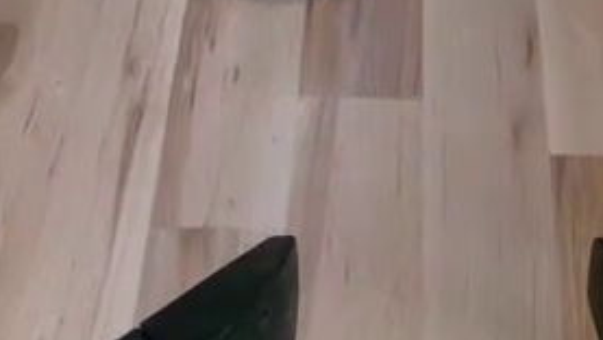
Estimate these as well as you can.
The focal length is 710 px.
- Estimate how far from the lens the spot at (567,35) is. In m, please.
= 0.257
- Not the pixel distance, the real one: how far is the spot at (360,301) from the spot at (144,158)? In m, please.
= 0.088
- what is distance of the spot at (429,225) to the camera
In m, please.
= 0.232
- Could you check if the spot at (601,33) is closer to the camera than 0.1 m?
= nope
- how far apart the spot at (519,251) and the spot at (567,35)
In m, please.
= 0.089
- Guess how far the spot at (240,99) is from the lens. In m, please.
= 0.253
